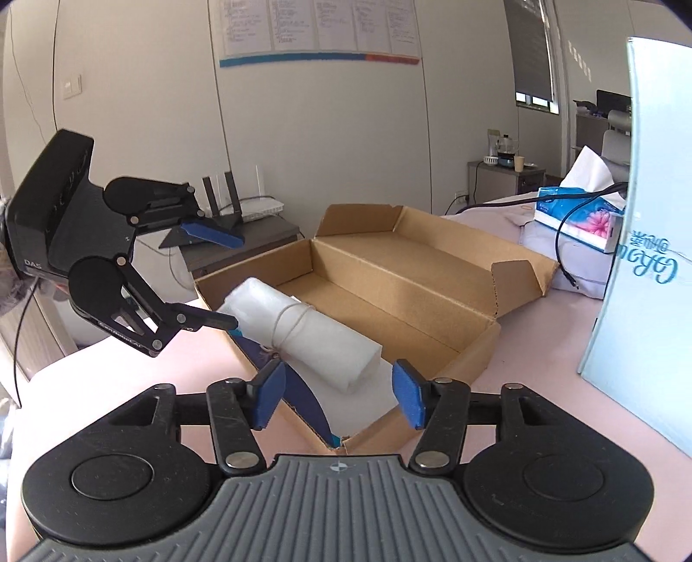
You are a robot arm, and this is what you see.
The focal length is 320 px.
The spot at pixel (306, 131) is how far from the camera? Roughly is fine. 139 cm
farther from camera: the spot at pixel (495, 385) than the spot at pixel (215, 93)? no
Give me the depth of the spot at pixel (241, 423). Roughly is fine. 7 cm
Tell me how far into the scene the spot at pixel (149, 415) sits, measured from the camera. Roughly is fine. 7 cm
Find the depth of the spot at pixel (589, 405). Roughly is fine. 19 cm
Give an estimate of the distance between the spot at pixel (241, 423) and the spot at pixel (149, 415). Roughly is fine. 3 cm
Quick check: how far is the spot at pixel (215, 93) from the spot at pixel (438, 282)? Roughly is fine. 130 cm
